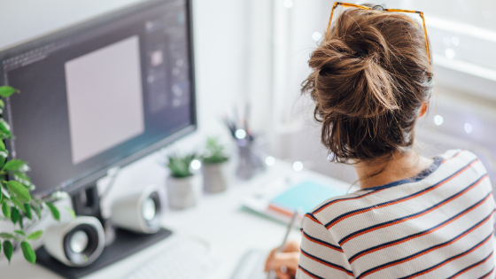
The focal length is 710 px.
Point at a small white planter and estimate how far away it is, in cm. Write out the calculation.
Position in the image: (184, 191)
Endpoints: (167, 199), (202, 181)
Size in the image = sqrt((202 - 167)^2 + (199 - 181)^2) = 39 px
Actual size ≈ 9.0 cm
Depth = focal length * actual size / size in the image = 710 * 9.0 / 39 = 163.8 cm
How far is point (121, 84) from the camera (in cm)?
145.5
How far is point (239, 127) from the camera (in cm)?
177.3
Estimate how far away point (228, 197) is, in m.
1.708
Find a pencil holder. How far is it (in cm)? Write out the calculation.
Position in the image: (248, 160)
Endpoints: (244, 139), (250, 177)
Size in the image = sqrt((250 - 244)^2 + (177 - 139)^2) = 38 px
Actual size ≈ 9.6 cm
Depth = focal length * actual size / size in the image = 710 * 9.6 / 38 = 179.4 cm
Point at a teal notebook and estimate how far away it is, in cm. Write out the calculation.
Position in the image: (306, 196)
Endpoints: (270, 202), (345, 190)
Size in the image = sqrt((345 - 270)^2 + (202 - 190)^2) = 76 px
Actual size ≈ 17.8 cm
Depth = focal length * actual size / size in the image = 710 * 17.8 / 76 = 166.3 cm
